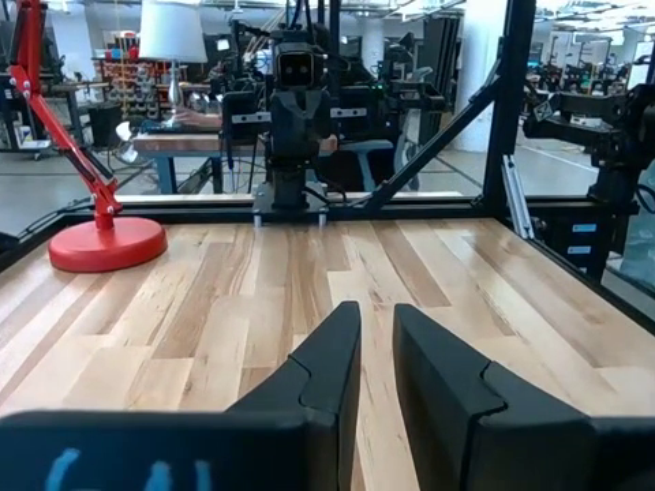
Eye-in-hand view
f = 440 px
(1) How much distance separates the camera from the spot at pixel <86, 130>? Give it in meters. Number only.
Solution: 5.344
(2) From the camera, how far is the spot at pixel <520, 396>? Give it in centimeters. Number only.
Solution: 6.2
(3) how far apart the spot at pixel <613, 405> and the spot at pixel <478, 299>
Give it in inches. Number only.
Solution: 7.2
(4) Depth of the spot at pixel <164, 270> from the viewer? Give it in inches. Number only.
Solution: 22.6
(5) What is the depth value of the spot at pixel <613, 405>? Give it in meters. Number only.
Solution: 0.326
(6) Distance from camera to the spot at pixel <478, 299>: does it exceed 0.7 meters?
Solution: no
